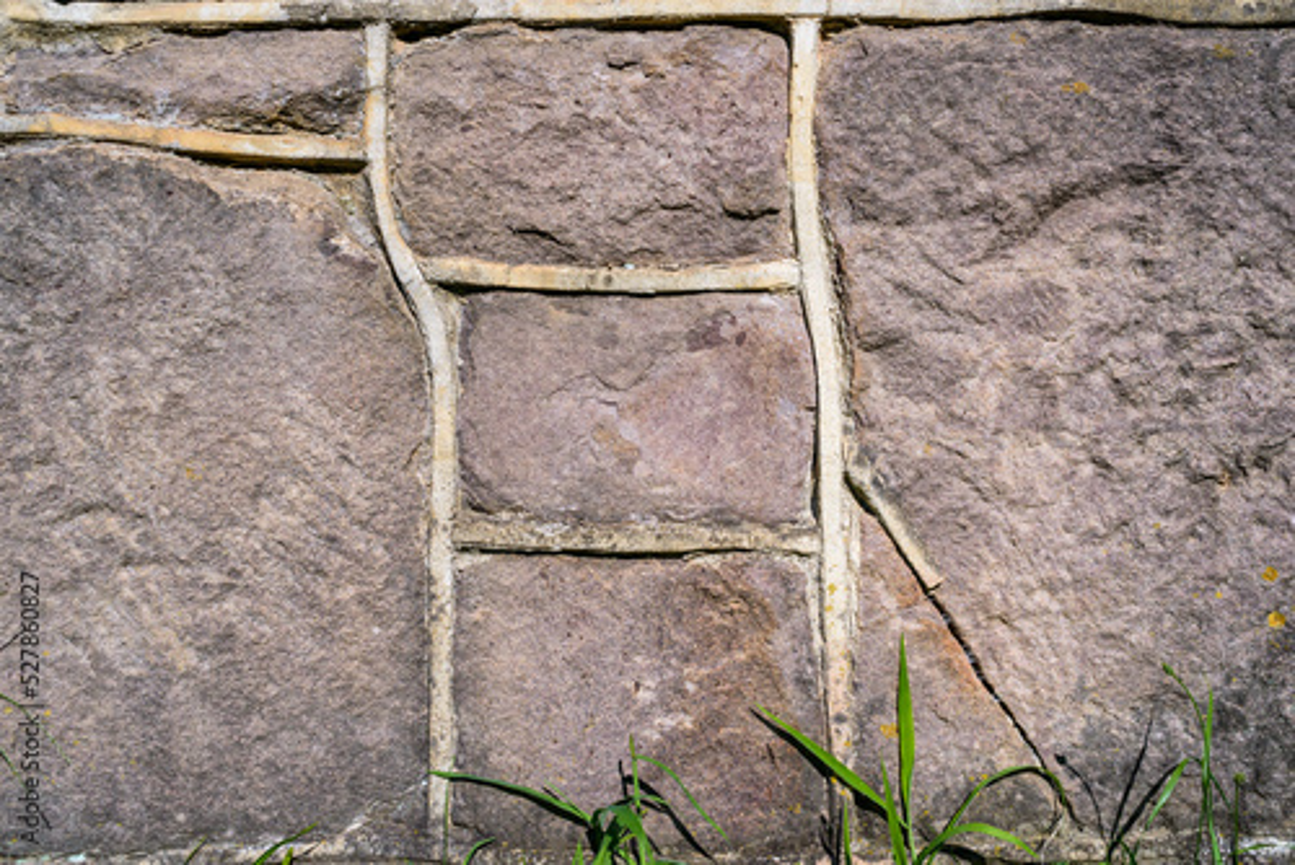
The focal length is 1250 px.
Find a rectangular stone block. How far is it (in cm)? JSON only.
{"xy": [596, 146], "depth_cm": 74.0}
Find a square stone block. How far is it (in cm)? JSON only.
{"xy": [638, 685], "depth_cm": 74.4}
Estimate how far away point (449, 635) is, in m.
0.753
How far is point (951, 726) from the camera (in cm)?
74.0
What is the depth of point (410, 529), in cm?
75.3
